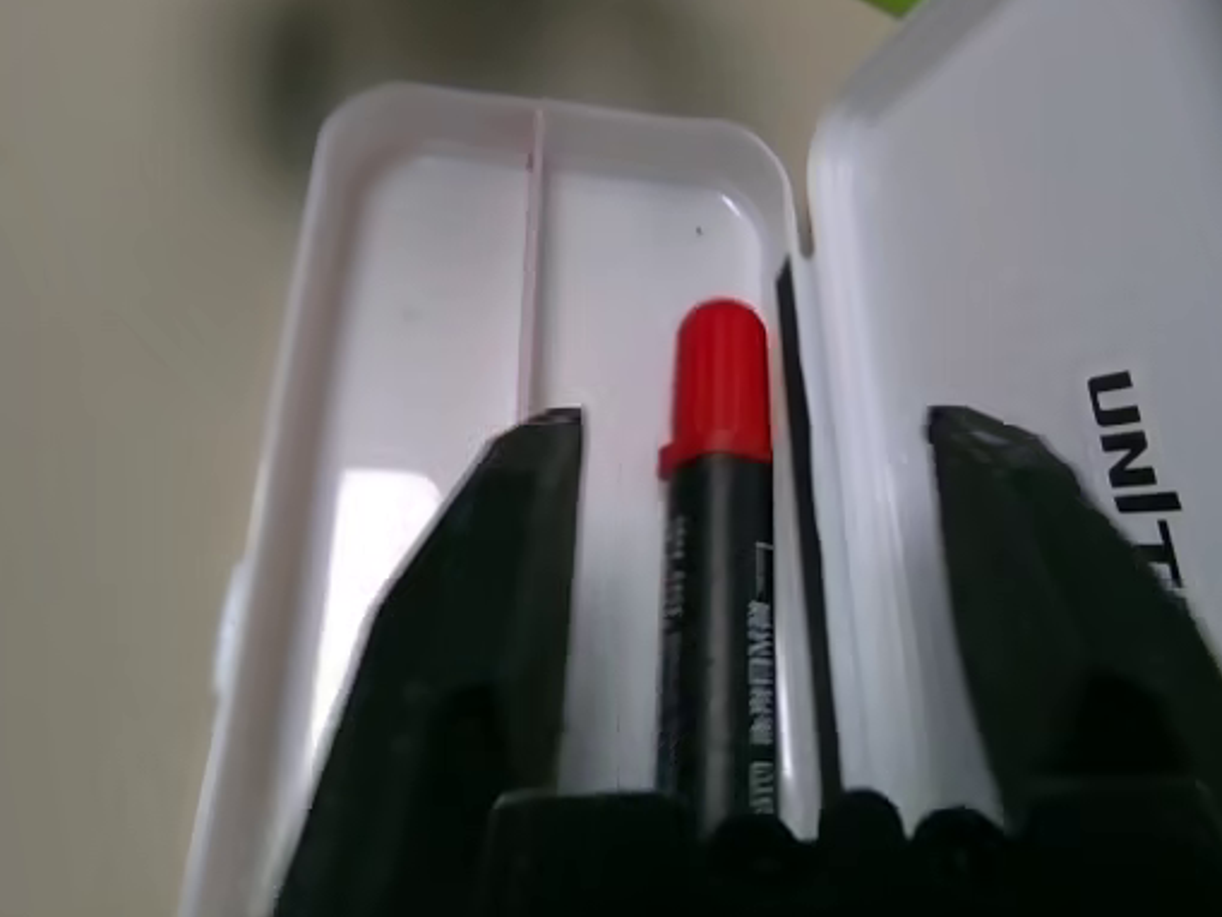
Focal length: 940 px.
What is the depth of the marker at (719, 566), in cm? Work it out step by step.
Actual size ≈ 1.5 cm
Opposite edges: (666, 568), (772, 566)
Size in pixels = sqrt((772 - 666)^2 + (568 - 566)^2) = 106 px
Distance = focal length * actual size / size in pixels = 940 * 1.5 / 106 = 13.3 cm
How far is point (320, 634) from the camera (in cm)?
13.3
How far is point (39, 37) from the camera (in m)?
0.171
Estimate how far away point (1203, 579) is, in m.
0.101
